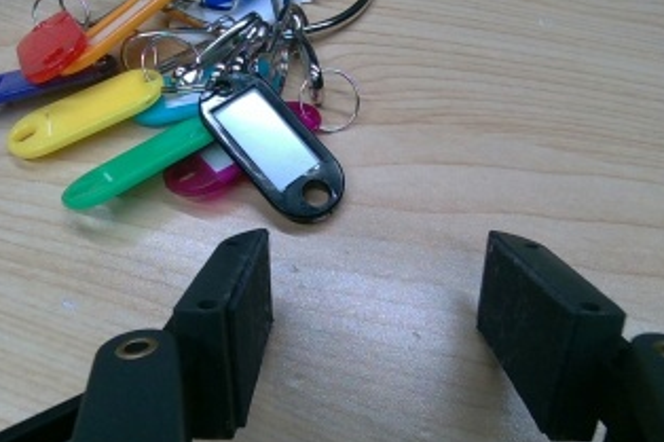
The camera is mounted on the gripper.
> I need the length of the yellow tag at (104,104). (in inches)
around 1.8 inches
> If I'm looking through this camera, how far away is the yellow tag at (104,104) in inches?
around 5.2 inches
